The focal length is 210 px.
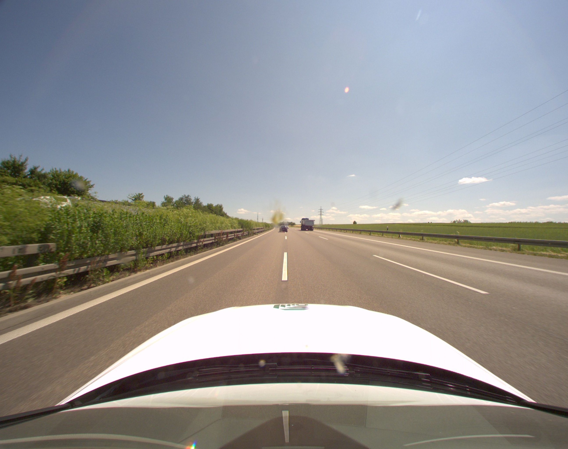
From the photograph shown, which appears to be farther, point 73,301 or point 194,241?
point 194,241

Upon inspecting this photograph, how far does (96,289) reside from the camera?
4.93 metres

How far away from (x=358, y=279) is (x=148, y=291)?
214 inches

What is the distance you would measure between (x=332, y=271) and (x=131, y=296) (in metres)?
5.52

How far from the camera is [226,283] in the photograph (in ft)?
19.0

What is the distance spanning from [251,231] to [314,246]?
14.1 meters

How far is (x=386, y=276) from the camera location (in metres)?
6.30

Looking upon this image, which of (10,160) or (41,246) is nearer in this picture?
(41,246)

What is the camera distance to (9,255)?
391cm

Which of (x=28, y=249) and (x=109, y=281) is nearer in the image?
(x=28, y=249)

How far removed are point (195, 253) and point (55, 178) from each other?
111ft

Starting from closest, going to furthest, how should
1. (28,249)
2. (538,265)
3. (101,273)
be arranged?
(28,249) → (101,273) → (538,265)

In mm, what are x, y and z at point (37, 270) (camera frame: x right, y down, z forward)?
(-4881, 910, 4145)

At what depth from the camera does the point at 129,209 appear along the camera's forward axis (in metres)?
8.37

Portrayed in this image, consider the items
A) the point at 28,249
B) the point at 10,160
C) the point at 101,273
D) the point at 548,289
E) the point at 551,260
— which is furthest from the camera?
the point at 10,160

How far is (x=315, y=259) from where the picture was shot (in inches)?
374

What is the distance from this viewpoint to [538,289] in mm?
4909

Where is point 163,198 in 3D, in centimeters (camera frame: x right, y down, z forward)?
(-3575, -693, 6117)

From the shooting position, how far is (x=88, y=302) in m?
4.48

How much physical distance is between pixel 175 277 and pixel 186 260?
2855mm

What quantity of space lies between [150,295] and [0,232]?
2.81 metres

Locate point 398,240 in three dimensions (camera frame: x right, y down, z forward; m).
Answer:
(10.56, 1.63, 20.37)

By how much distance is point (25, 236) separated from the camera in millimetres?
4409
